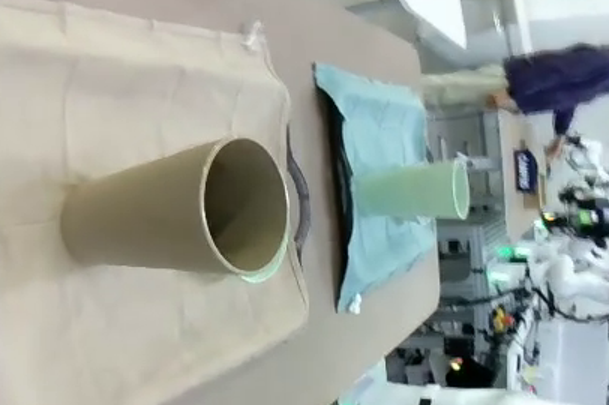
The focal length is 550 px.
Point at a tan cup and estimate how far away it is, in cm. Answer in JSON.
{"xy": [180, 210], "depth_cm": 29.6}
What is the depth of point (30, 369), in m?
0.344
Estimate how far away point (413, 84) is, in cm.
109.4
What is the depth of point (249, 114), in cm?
57.6
